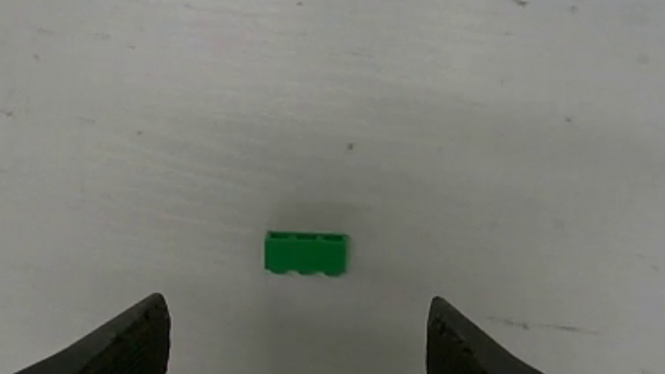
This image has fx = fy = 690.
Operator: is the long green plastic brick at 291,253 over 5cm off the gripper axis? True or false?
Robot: false
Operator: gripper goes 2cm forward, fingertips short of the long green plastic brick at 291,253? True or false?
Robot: true
